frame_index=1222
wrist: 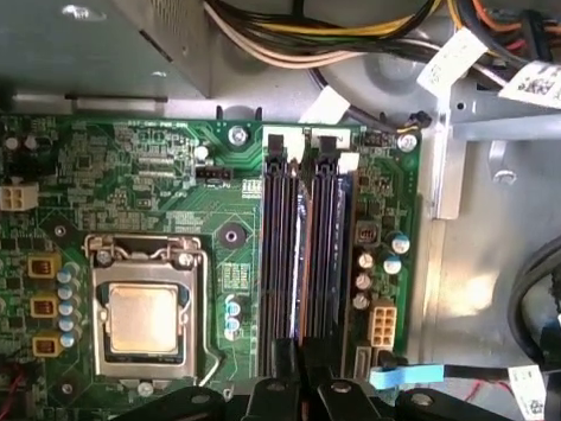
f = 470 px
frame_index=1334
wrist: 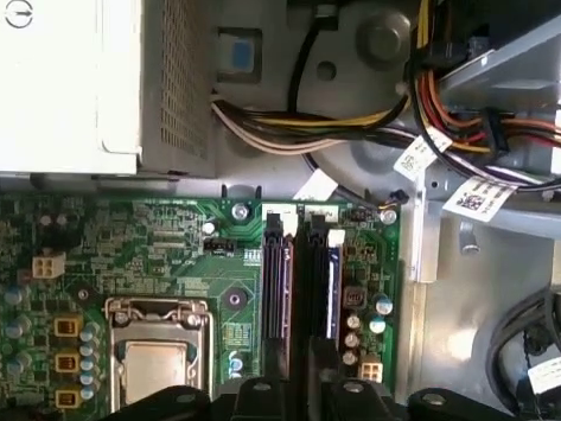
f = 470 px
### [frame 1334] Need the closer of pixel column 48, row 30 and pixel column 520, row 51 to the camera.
pixel column 48, row 30

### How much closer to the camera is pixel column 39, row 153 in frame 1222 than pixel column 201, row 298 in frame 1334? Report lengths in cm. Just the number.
3.5

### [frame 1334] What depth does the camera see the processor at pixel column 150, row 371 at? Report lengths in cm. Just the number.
22.6

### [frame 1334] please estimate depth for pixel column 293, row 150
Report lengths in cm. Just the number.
22.7

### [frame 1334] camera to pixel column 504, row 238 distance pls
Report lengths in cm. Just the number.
25.3

